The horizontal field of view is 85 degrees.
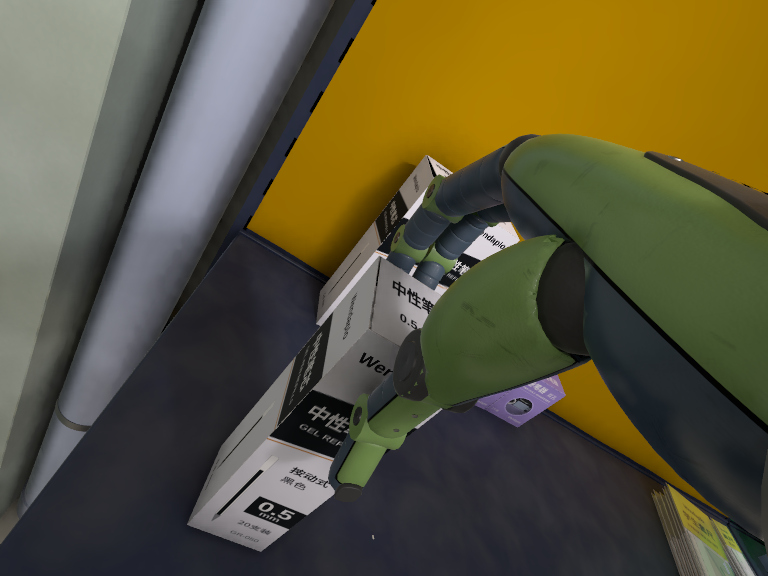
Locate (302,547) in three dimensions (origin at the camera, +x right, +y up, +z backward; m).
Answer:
(-0.053, -0.169, -0.273)

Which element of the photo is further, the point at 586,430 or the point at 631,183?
the point at 586,430

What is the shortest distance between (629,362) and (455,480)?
1.237 ft

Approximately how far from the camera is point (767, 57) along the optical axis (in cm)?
33.4

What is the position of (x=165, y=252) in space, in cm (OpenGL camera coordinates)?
(-29.6, 4.8, -56.9)

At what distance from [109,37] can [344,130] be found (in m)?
0.212

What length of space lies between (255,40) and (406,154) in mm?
192

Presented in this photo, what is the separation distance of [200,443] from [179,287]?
1.388ft

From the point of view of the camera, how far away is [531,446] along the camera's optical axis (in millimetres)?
510

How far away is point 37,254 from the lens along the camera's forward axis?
494 millimetres

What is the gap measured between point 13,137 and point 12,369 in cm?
37.9

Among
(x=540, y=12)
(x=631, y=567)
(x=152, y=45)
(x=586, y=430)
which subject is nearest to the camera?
(x=540, y=12)

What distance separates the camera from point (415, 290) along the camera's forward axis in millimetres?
189

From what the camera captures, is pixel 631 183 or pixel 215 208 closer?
pixel 631 183

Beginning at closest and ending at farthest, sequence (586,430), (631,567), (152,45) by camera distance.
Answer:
(152,45), (631,567), (586,430)

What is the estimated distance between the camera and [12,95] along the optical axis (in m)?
0.392

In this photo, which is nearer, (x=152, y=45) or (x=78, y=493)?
(x=78, y=493)

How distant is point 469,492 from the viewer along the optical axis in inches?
15.58

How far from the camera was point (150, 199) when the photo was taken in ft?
1.726

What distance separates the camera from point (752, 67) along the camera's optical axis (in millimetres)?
339

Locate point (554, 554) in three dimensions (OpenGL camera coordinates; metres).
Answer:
(0.166, -0.259, -0.408)

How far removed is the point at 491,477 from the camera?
429 mm

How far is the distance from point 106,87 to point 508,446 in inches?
21.57
